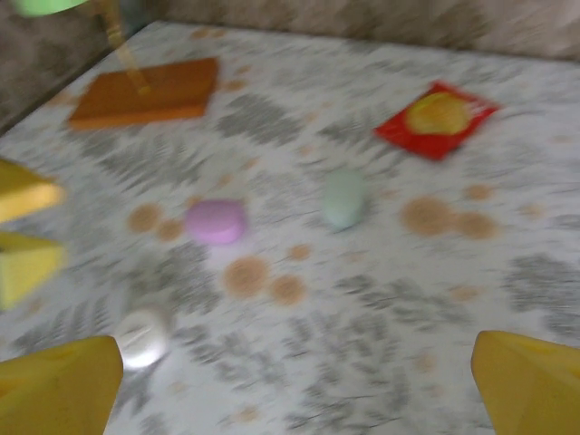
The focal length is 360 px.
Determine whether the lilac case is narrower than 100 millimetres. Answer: Yes
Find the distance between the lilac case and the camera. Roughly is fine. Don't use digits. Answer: Three hundred thirty-one millimetres
